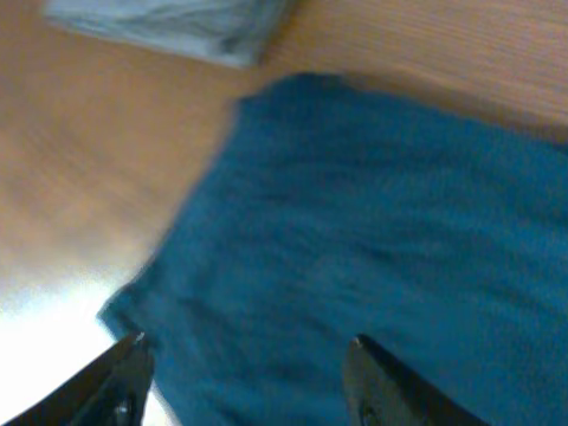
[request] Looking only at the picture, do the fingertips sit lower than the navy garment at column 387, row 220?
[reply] yes
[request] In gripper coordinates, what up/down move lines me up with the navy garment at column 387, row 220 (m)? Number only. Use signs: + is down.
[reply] 0.024
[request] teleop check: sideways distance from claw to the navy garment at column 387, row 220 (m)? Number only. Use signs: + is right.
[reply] 0.079
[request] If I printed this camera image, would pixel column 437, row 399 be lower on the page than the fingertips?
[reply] yes
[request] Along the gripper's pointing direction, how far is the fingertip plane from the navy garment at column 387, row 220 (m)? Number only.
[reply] 0.124
